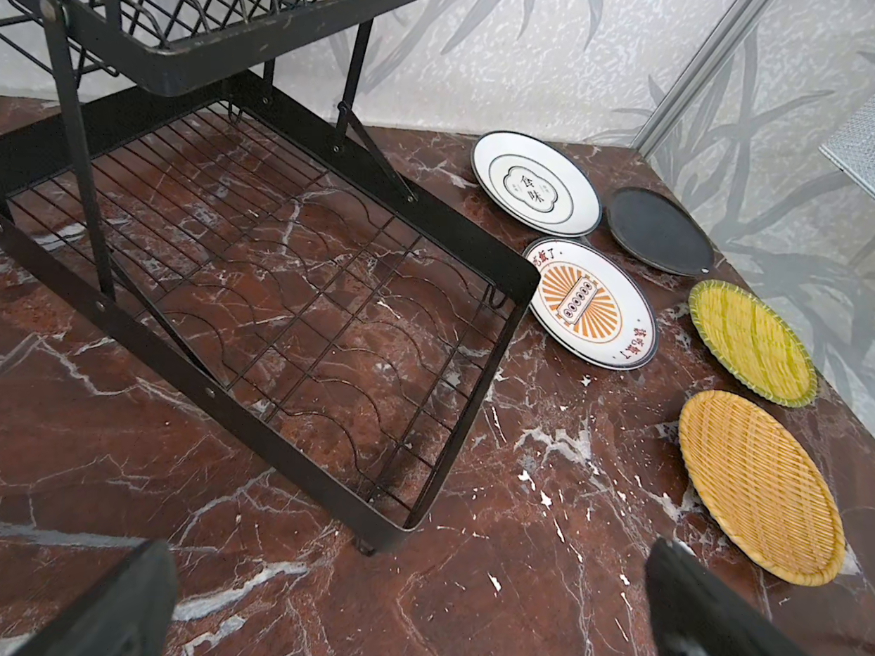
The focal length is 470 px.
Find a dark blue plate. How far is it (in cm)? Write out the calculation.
Position in the image: (659, 231)
Edge pixels: (605, 200), (714, 265)
Apparent size = sqrt((714 - 605)^2 + (265 - 200)^2) = 127 px
Physical size ≈ 18.3 cm
Depth = focal length * physical size / apparent size = 470 * 18.3 / 127 = 67.7 cm
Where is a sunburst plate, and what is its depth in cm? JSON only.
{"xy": [589, 304], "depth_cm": 56.7}
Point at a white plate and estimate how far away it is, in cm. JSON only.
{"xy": [535, 183], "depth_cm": 68.6}
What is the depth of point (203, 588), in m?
0.295
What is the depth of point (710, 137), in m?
0.821
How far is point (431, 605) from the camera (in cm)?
33.1
